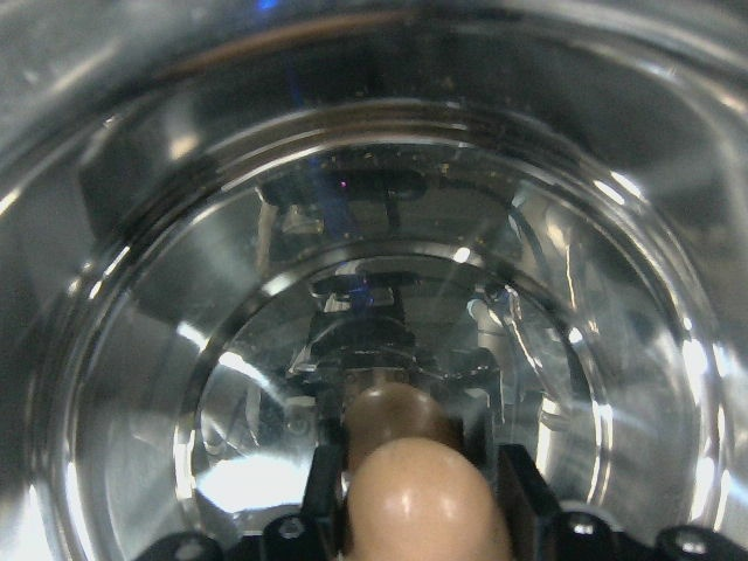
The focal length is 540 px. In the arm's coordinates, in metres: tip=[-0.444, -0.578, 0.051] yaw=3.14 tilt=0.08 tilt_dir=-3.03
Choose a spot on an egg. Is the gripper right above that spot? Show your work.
Egg: at (427, 501)
Spot straight below the gripper: (419, 476)
Gap right in the picture ≈ -0.003 m
Gap up in the picture ≈ 0.010 m (as if seen from straight overhead; perspective puts the point's pixel below the landing spot)
Picture right, in the arm's axes = (cos(yaw), sin(yaw)) = (cos(3.14), sin(3.14)) = (-1.000, 0.002)
Picture up, in the arm's axes = (-sin(yaw), cos(yaw)) = (-0.002, -1.000)
Move = gap right × picture right + gap up × picture up = -0.003 × (-1.000, 0.002) + 0.010 × (-0.002, -1.000) = (0.003, -0.010) m
Goal = tip + move = (-0.444, -0.578) + (0.003, -0.010) = (-0.441, -0.588) m
Length of the move = √(0.003² + (-0.010)²) = 0.010 m
Lined up (within 0.02 m)? 0.010 < 0.02, so yes
